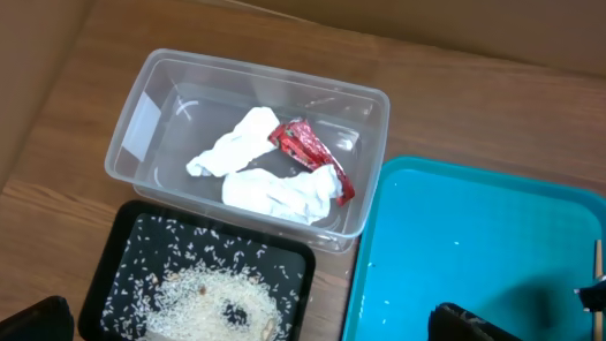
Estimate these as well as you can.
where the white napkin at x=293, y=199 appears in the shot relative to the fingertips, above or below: above
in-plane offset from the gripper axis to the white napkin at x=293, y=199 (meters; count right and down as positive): (0.052, 0.163)
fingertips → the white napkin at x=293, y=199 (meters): 0.401
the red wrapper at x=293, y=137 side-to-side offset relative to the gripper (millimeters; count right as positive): 54
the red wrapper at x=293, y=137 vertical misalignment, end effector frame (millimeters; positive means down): 95
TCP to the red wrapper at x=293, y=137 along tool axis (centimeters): 41.5
